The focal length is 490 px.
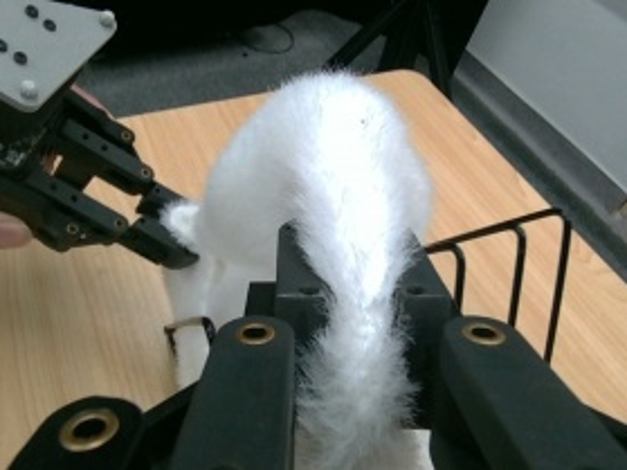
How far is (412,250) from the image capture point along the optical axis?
9.5 centimetres

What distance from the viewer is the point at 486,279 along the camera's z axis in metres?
0.405

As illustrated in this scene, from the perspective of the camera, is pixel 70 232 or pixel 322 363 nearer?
pixel 322 363

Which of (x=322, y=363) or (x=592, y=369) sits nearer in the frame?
(x=322, y=363)

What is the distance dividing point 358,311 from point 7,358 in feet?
1.007

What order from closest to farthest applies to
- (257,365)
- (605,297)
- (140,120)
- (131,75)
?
1. (257,365)
2. (605,297)
3. (140,120)
4. (131,75)

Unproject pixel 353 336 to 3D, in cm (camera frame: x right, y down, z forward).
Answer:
(0.7, 1.7, 8.1)

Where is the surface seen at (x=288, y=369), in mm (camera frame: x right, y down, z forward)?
(-3, 17, 63)

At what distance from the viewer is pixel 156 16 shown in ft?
4.361

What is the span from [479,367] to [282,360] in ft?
0.085

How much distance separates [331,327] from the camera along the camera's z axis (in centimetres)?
8.3

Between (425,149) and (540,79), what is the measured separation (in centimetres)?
114.3

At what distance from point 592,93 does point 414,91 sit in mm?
1010

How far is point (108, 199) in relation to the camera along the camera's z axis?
1.298ft

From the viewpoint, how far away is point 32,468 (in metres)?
0.049

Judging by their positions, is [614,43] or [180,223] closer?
[180,223]

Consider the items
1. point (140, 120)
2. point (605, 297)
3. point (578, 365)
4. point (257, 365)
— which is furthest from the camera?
point (140, 120)

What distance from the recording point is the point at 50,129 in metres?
0.223

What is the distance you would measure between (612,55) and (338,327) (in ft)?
4.765

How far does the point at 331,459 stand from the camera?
79mm

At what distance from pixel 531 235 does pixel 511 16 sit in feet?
4.101

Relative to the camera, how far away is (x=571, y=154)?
1409mm

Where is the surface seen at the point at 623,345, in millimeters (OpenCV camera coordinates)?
(241, 86, 386)
